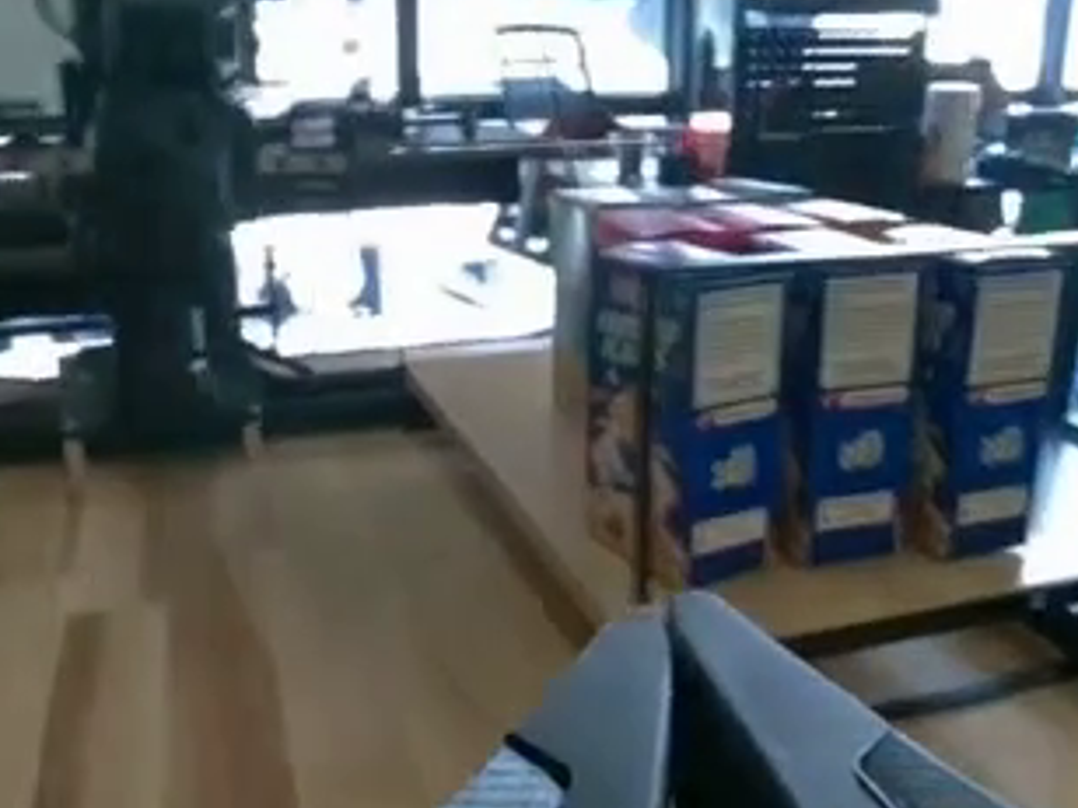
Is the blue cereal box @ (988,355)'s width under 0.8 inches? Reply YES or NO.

NO

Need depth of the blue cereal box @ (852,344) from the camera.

roughly 17 inches

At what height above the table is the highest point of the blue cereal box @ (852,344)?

roughly 7 inches

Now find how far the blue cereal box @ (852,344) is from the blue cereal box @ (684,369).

roughly 3 inches

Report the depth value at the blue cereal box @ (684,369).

roughly 16 inches

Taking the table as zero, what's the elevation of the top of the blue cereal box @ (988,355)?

roughly 6 inches

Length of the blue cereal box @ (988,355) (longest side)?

roughly 5 inches

